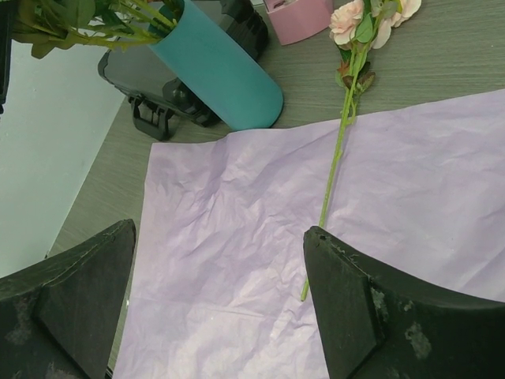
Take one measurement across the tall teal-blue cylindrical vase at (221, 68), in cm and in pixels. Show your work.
Physical size ≈ 8.8 cm
Edge pixels: (197, 95), (242, 47)
Size in the image = √((242 − 197)² + (95 − 47)²) = 66 px
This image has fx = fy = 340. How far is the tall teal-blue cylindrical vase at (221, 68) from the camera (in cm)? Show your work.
Depth = focal length × physical size / size in the image = 340 × 8.8 / 66 = 45.3 cm
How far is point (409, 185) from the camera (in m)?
0.38
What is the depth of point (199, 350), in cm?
46.1
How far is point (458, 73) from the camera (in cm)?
39.8
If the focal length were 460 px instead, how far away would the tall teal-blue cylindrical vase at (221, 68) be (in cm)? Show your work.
Depth = focal length × physical size / size in the image = 460 × 8.8 / 66 = 61.3 cm
